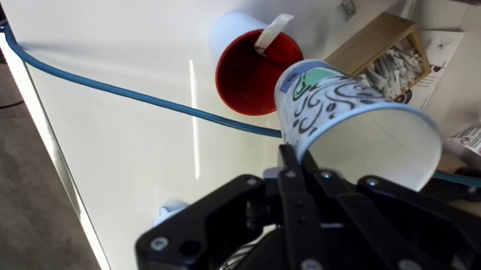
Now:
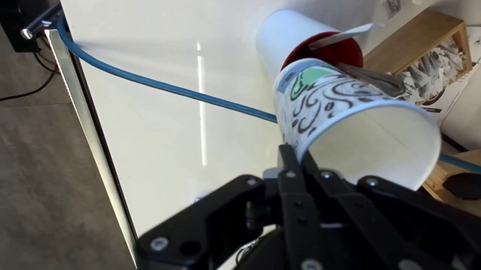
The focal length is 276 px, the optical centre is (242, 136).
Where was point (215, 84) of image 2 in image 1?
[171, 88]
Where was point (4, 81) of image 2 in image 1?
out of view
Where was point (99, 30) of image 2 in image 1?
[43, 31]
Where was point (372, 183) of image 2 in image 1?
on the gripper
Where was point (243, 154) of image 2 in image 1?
[208, 161]
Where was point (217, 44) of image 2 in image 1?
[169, 47]
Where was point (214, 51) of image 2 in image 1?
[166, 53]
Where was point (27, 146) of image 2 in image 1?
[12, 158]
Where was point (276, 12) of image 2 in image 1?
[227, 14]
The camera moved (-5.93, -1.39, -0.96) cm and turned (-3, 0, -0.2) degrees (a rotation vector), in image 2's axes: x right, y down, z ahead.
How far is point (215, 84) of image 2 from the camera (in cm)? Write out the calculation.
Match in image 1: (171, 88)
Lens distortion: small
Corrected for the turn = (171, 88) rotated by (3, 0, 0.2) degrees = (170, 73)
Disparity in x = 170 - 215 = -45 px
Pixels from centre = 170 - 242 = -72 px
Depth = (focal length * move right - pixels from centre * move ahead) / disparity = (276 * (-5.93) - (-72) * (-0.96)) / (-45) = (-1636.68 - 69.12) / (-45) = -1705.8 / (-45) = 37.9 cm
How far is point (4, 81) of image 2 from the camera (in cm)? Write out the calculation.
Match in image 1: out of view, so can't triangulate
Estimated depth ≈ 110.5 cm
